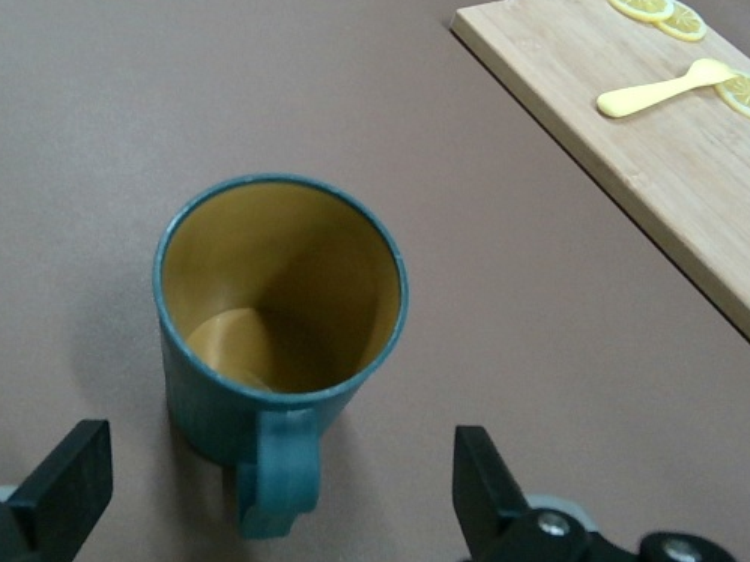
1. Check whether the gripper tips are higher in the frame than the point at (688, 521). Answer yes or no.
Yes.
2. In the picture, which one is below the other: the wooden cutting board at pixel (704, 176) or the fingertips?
The fingertips appear below the wooden cutting board at pixel (704, 176) in the picture.
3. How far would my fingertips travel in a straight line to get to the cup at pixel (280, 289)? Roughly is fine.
Approximately 11 centimeters.
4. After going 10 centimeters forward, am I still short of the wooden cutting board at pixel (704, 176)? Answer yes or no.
yes
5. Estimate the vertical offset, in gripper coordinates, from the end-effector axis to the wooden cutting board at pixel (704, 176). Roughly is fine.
Move the gripper 8 centimeters up.
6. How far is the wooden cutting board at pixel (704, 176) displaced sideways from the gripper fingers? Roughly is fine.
It's 27 centimeters right.
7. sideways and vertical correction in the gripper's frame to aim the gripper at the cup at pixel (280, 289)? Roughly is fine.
Move 1 centimeter left and 3 centimeters up.
